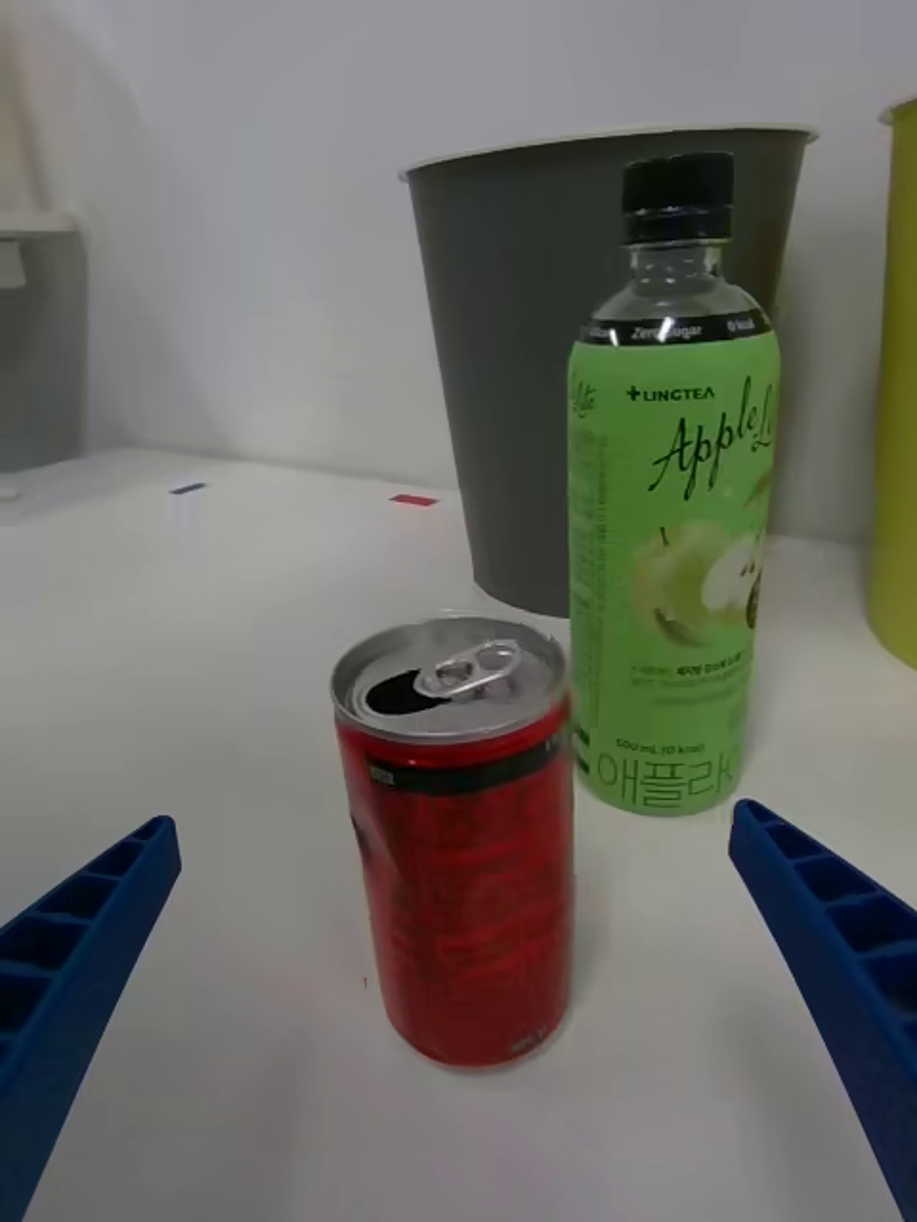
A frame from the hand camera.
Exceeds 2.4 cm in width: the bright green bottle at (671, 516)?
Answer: yes
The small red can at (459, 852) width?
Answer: 4.9 cm
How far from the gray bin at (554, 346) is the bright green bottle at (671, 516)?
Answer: 15.9 cm
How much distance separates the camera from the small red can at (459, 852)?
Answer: 15.4 cm
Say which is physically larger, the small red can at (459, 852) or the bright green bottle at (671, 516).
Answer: the bright green bottle
